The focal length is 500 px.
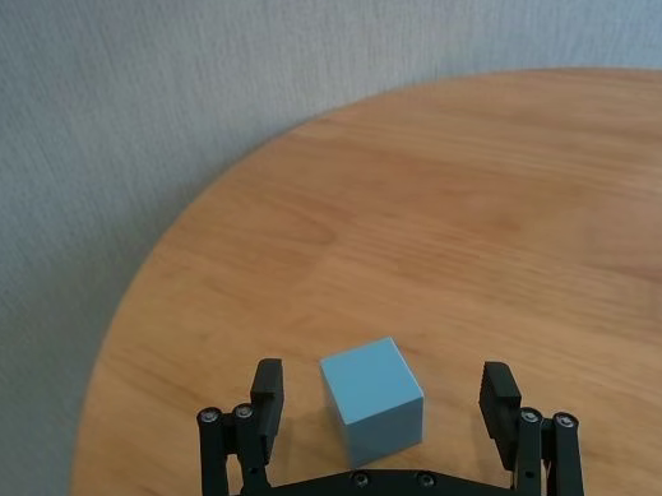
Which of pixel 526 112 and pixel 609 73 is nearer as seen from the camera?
pixel 526 112

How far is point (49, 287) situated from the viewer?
1.247 ft

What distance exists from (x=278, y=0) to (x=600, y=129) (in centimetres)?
25.9

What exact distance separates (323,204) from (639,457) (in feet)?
0.709

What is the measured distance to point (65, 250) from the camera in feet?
1.226

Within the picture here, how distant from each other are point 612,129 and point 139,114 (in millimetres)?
347

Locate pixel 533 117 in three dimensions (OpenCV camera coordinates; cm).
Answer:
(16.3, -10.5, 39.5)

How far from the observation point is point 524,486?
116mm

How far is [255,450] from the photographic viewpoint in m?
0.131

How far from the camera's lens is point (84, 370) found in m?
0.432

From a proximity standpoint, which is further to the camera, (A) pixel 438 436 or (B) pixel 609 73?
(B) pixel 609 73

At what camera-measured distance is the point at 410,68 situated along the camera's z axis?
1.518ft

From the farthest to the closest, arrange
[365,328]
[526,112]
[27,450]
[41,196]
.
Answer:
[27,450] > [526,112] > [41,196] > [365,328]

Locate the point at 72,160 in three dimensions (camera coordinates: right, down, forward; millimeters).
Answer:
(-176, -60, 345)

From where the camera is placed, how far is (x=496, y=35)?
1.644 ft

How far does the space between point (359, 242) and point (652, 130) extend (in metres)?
0.249

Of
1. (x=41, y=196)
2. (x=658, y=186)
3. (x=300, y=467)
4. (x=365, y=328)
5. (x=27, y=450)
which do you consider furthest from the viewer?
(x=27, y=450)

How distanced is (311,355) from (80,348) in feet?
0.910

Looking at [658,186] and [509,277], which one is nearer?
[509,277]

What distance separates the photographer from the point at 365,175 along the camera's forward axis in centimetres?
34.9

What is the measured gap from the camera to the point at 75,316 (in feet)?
1.328

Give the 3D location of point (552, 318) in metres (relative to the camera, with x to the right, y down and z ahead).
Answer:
(0.106, 0.033, 0.233)
